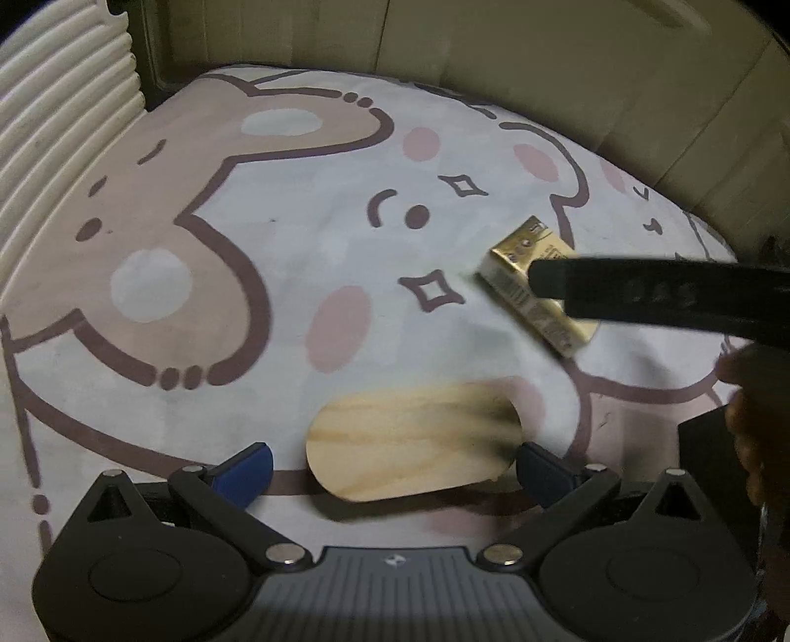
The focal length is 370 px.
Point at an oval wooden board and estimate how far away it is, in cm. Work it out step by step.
Pixel: (382, 444)
Opposite edges: (406, 389), (421, 492)
Size in pixels = √((421 − 406)² + (492 − 389)²) = 104 px
Physical size ≈ 4.1 cm
Depth = focal length × physical size / size in pixels = 370 × 4.1 / 104 = 14.6 cm
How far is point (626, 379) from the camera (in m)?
0.208
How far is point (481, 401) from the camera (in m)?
0.147
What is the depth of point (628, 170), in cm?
32.7
